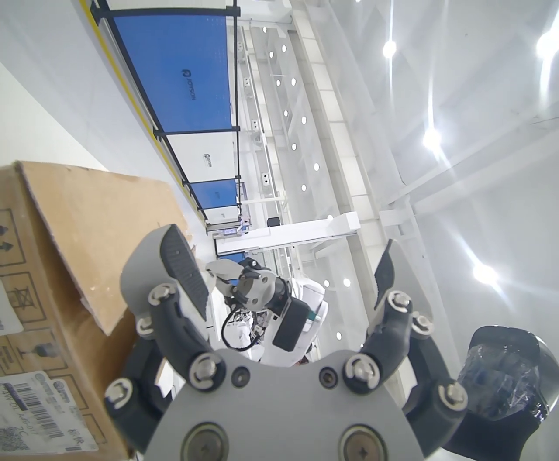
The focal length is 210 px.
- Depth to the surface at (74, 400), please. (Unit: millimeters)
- Estimated at 130 mm.
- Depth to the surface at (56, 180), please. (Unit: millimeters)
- Estimated at 127 mm.
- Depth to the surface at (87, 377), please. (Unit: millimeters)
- Estimated at 131 mm.
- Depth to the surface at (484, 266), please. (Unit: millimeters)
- Estimated at 3722 mm.
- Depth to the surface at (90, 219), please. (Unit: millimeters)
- Estimated at 158 mm.
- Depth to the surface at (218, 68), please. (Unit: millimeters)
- Estimated at 2078 mm.
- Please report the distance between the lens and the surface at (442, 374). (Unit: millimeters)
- 66 mm from the camera.
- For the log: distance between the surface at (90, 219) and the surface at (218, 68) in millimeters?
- Around 2597 mm, point to point.
